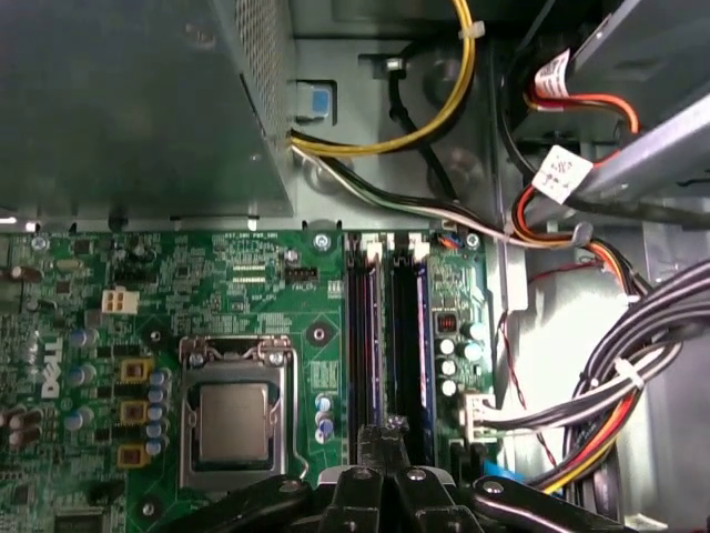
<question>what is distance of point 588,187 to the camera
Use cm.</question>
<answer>Point 588,187 appears at a camera distance of 14.3 centimeters.</answer>
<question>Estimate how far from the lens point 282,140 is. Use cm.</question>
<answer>The distance between the lens and point 282,140 is 17.2 centimeters.</answer>
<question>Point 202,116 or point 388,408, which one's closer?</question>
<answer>Between point 388,408 and point 202,116, the lens is nearest to point 202,116.</answer>
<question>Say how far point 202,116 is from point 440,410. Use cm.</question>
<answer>As the crow flies, point 202,116 to point 440,410 is 15.1 centimeters.</answer>
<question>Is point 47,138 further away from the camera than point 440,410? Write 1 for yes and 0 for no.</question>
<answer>0</answer>
